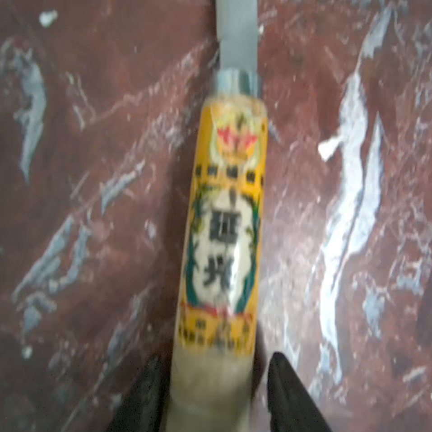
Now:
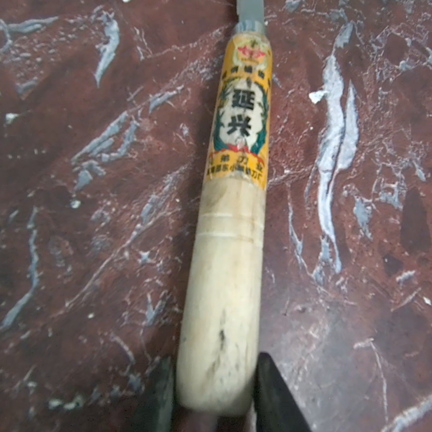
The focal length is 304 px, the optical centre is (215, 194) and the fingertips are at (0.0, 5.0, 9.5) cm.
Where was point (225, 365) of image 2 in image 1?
out of view
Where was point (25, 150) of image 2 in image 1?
out of view
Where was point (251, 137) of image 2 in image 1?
[235, 290]
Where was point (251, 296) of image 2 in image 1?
out of view
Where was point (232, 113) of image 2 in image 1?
[210, 252]
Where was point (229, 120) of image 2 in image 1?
[205, 263]
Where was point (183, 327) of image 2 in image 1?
out of view
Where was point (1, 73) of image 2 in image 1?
out of view
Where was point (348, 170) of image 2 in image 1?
[361, 254]
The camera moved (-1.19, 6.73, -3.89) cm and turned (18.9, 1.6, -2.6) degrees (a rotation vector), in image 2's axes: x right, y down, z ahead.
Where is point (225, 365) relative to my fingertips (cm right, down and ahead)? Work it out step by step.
Same point in image 1: out of view, so can't triangulate
Depth: about 8.3 cm
Right of the camera: about 0.3 cm
Down from the camera: about 4.4 cm
From the fingertips = (right, down, depth) - fingertips = (0.3, 4.4, 8.3) - (0.0, 5.0, 9.5) = (0.3, -0.6, -1.2) cm
If I closed now, would that point be between the fingertips? maybe
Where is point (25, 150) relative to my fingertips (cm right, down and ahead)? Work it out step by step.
Same point in image 1: out of view, so can't triangulate
Depth: about 11.4 cm
Right of the camera = (x - centre x) * depth / focal length = (25 - 215) * 11.4 / 304 = -7.1 cm
Down from the camera = (y - centre y) * depth / focal length = (150 - 194) * 11.4 / 304 = -1.7 cm
From the fingertips = (right, down, depth) - fingertips = (-7.1, -1.7, 11.4) - (0.0, 5.0, 9.5) = (-7.1, -6.7, 1.9) cm
If I closed now, would that point be between the fingertips? no
